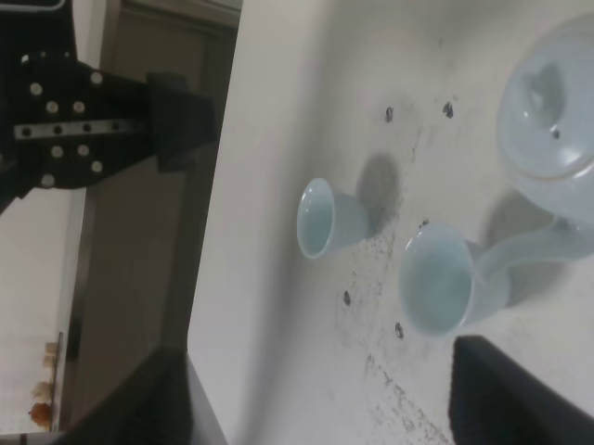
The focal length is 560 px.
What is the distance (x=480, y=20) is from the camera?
0.323 metres

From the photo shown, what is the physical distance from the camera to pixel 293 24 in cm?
57.4

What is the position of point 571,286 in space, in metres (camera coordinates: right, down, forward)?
(0.120, 0.028, 0.252)

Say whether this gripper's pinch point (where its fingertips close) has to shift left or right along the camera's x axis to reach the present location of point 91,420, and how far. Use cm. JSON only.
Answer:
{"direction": "left", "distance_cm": 3.5}

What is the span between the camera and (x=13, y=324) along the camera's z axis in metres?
1.108

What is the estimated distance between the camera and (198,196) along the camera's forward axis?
124.5 centimetres

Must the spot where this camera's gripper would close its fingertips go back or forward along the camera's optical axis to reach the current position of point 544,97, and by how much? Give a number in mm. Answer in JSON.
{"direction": "forward", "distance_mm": 70}

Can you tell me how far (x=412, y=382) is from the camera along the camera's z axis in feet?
1.150

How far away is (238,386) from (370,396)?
0.264 meters

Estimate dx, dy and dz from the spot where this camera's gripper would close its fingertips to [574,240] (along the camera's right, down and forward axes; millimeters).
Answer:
(113, -23, 119)

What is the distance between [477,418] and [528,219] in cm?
19.4

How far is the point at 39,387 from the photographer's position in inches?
45.60

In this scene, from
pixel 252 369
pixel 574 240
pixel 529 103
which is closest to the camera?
pixel 529 103

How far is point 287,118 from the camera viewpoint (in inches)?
22.36

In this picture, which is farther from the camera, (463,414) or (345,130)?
(345,130)

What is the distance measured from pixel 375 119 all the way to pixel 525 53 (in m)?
0.139

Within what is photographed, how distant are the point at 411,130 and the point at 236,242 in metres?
0.345

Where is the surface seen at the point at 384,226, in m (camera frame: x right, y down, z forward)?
(0.059, 0.002, 0.390)

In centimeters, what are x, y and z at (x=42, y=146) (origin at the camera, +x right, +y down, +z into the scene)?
(-11.6, -3.5, 25.8)

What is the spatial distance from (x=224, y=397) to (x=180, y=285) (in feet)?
2.115

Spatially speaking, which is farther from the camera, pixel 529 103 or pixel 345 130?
pixel 345 130

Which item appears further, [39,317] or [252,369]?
[39,317]

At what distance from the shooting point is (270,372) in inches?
21.73

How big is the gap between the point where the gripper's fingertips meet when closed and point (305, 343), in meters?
0.375

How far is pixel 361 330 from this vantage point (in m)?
0.409

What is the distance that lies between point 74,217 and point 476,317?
38.22 inches

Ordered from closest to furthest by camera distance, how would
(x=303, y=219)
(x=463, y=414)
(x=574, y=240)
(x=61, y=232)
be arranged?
(x=463, y=414)
(x=574, y=240)
(x=303, y=219)
(x=61, y=232)
